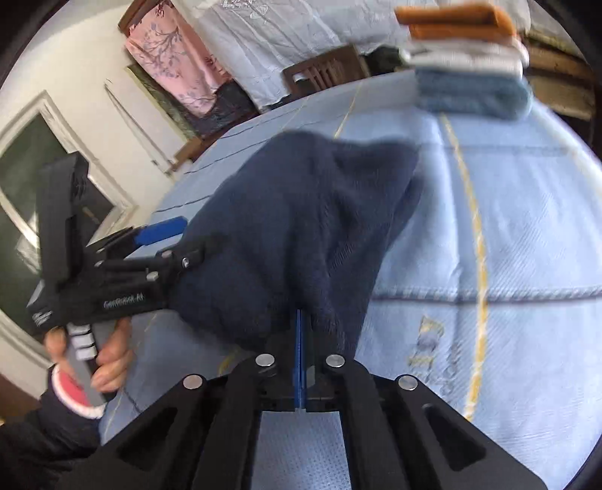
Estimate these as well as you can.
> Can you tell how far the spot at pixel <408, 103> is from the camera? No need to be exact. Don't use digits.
twenty-seven centimetres
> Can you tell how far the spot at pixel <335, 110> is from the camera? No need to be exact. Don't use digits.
thirty-seven centimetres
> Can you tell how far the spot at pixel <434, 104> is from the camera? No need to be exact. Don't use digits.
twenty-two centimetres
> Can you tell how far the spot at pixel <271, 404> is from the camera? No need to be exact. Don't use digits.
seven centimetres
